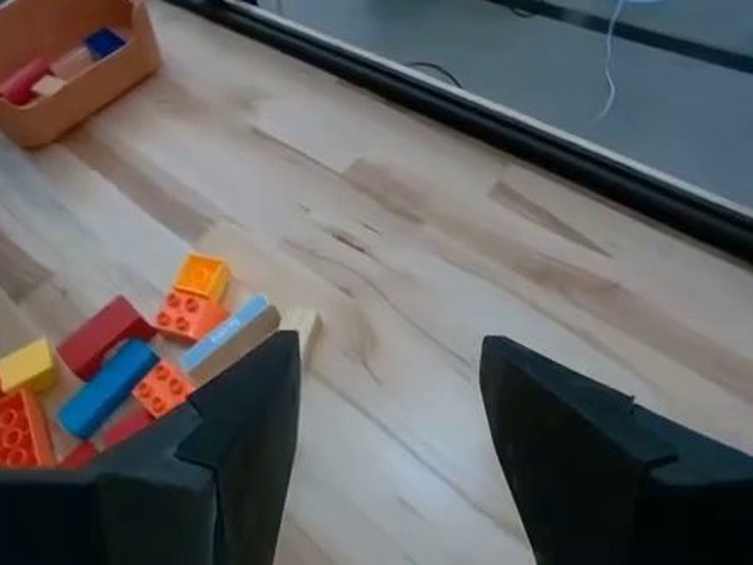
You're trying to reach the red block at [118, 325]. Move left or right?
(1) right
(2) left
2
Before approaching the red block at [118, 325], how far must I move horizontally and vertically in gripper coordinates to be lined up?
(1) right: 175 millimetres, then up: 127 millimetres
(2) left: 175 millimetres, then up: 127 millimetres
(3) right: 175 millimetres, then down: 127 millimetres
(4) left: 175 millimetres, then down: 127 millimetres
4
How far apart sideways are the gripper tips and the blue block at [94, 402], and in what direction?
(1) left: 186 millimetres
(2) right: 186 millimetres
1
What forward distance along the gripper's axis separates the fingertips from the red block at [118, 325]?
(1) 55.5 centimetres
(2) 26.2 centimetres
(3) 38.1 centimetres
2
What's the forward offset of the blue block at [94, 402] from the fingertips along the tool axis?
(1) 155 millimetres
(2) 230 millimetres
2
